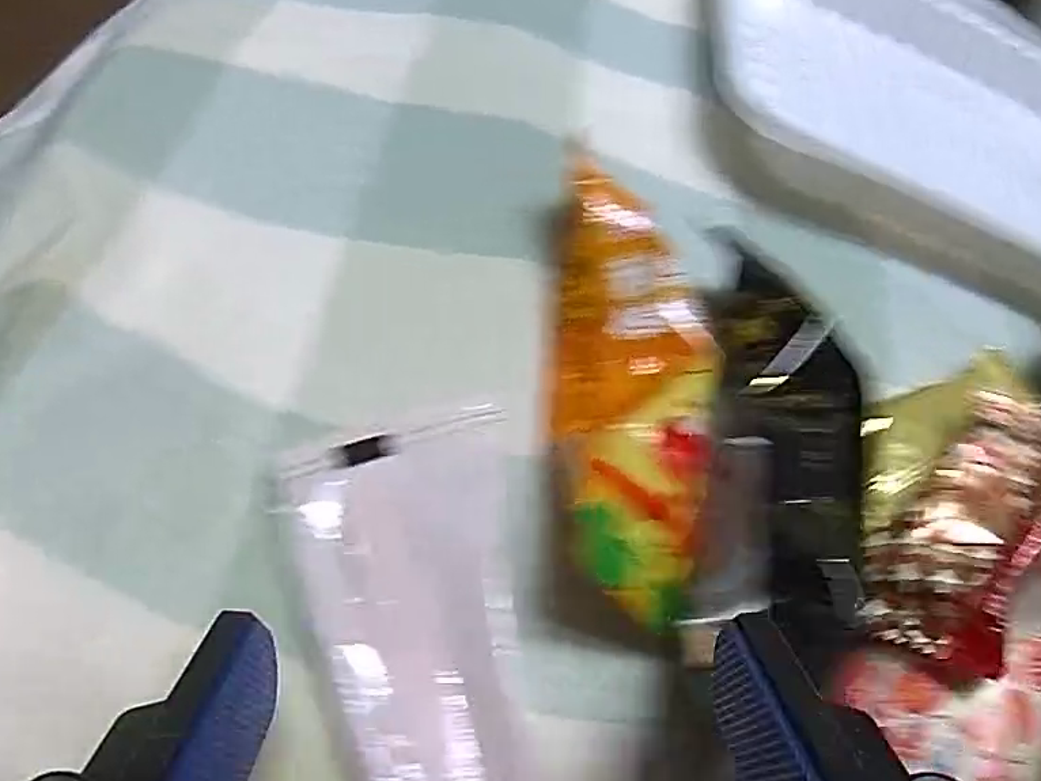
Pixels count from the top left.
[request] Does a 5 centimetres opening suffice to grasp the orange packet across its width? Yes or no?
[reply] Yes
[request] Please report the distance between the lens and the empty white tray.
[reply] Estimated at 30.0 centimetres.
